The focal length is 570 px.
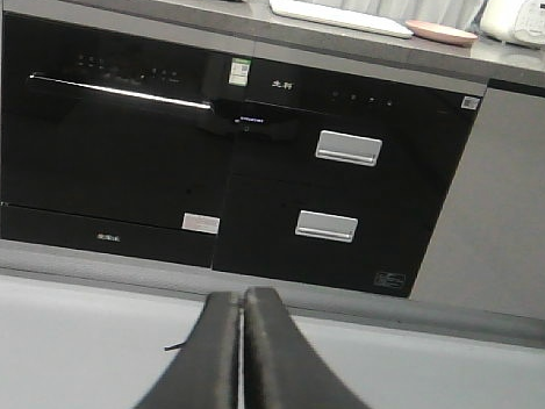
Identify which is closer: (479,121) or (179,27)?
(179,27)

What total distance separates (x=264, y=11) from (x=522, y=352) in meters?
1.27

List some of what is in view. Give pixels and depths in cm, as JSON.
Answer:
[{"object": "tray", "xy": [341, 16], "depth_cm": 158.7}, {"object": "pink plate", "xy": [443, 33], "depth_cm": 154.4}]

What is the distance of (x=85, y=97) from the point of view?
1.38 metres

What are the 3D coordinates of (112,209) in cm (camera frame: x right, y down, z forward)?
(-43.5, 1.5, 153.9)

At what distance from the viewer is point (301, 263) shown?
167.5 cm

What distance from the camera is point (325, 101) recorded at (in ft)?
4.77

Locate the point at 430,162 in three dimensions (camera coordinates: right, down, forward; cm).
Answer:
(41.7, -11.3, 155.3)

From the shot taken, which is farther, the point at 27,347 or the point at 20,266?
the point at 20,266

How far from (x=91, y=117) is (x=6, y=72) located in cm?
22.2

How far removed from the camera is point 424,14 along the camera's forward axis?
200.8cm

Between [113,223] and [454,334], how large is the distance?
1.09 meters

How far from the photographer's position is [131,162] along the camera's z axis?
1477mm

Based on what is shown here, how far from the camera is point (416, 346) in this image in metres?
1.73

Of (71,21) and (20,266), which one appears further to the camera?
(20,266)

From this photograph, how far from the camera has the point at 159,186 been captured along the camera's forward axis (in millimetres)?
1519

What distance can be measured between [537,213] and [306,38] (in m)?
0.82

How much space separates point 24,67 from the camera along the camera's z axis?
4.405 feet
